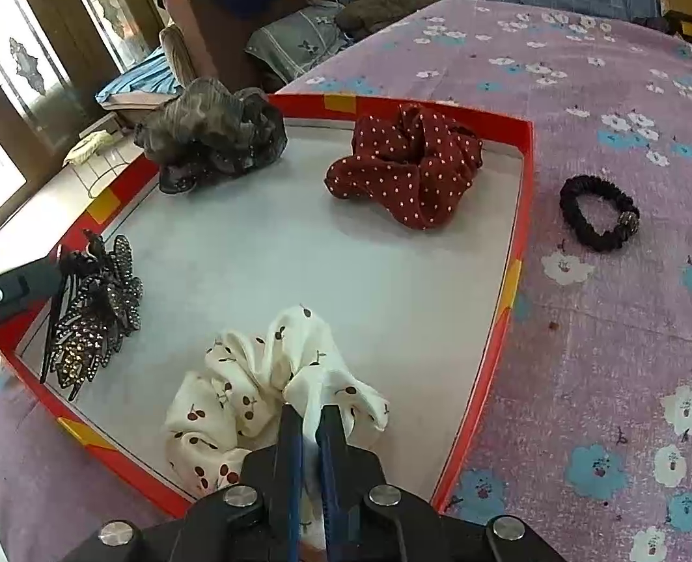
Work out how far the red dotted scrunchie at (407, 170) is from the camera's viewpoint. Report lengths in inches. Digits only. 7.8
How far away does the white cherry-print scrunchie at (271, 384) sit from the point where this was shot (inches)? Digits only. 5.1
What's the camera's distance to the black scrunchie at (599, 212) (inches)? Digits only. 7.9
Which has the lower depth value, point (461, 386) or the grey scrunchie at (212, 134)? point (461, 386)
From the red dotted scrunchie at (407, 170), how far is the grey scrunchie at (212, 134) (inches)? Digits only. 4.6
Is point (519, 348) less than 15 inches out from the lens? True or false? True
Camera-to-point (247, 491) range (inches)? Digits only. 2.9
